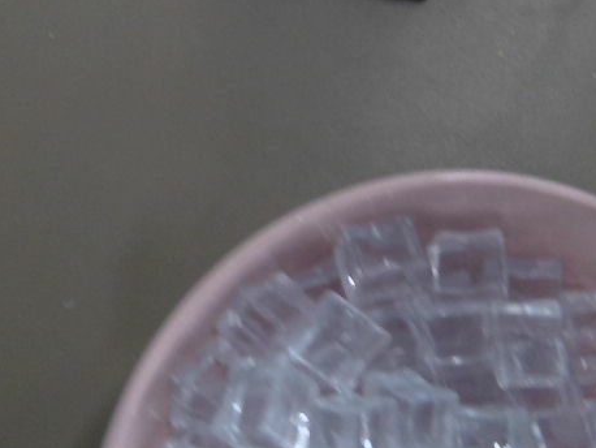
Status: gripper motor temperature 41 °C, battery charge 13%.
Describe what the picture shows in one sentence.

A pink bowl full of clear, ice-like cubes sits on a plain grey-brown surface, with a small dark object just visible at the top edge.

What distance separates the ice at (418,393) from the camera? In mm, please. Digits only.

185

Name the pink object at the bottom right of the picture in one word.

Bowl

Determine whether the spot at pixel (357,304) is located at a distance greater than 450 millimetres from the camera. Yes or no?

no

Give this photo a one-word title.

Cubes

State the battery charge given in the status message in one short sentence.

The battery charge is 13%.

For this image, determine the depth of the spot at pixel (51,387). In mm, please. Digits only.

247

